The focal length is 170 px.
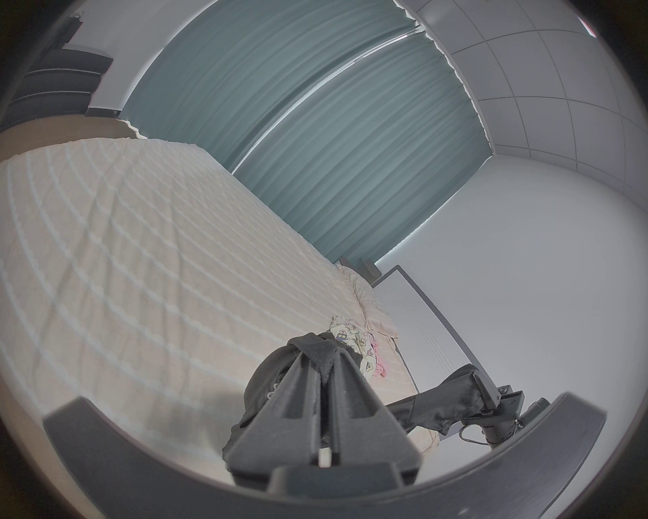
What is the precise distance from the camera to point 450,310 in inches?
43.83

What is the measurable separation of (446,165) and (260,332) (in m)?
2.296

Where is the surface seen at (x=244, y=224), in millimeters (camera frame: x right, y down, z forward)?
(-373, -164, 786)

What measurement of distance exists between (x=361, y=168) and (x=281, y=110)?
878mm

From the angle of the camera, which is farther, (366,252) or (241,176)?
(366,252)

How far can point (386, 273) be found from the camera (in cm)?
183.3

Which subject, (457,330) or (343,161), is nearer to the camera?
(457,330)

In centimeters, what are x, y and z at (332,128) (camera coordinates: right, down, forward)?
(8.4, -114.7, 131.4)

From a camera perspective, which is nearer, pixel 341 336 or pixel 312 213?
pixel 341 336

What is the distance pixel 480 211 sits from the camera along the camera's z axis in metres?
1.351

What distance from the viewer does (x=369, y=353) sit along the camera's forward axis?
67.0 centimetres

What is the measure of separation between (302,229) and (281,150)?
2.549ft

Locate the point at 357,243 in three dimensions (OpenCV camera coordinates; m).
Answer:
(0.386, -0.174, 1.936)

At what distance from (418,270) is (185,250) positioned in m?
1.737

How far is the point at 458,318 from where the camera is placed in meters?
1.030

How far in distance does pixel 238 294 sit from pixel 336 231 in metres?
1.466

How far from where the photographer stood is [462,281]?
116.0cm

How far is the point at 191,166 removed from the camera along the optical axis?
2.307ft

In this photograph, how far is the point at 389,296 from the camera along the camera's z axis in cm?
157.6

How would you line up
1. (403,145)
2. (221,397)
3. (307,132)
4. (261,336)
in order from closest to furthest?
(221,397) → (261,336) → (307,132) → (403,145)

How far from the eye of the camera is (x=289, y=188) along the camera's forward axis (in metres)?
1.538

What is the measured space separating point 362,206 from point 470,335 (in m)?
1.455

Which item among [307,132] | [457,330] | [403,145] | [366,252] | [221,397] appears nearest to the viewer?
[221,397]
